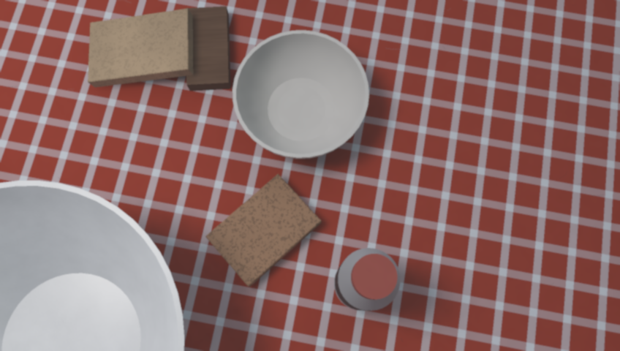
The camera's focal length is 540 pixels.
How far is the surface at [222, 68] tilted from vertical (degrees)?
around 90 deg
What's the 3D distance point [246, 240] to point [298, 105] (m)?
around 0.133 metres
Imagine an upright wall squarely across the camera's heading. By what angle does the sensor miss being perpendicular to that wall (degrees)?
around 14 deg
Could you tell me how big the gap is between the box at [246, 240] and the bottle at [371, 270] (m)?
around 0.038 metres
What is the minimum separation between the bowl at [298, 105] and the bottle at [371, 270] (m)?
around 0.084 metres
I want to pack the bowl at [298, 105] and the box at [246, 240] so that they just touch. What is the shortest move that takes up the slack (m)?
around 0.019 metres
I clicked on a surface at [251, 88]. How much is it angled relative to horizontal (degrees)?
around 58 deg
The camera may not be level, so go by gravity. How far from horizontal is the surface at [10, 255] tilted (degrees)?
around 59 deg
